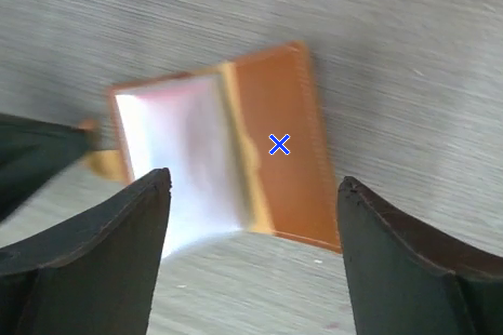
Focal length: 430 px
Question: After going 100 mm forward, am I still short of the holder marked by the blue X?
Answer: No.

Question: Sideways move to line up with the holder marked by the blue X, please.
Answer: Estimate: 15 mm right.

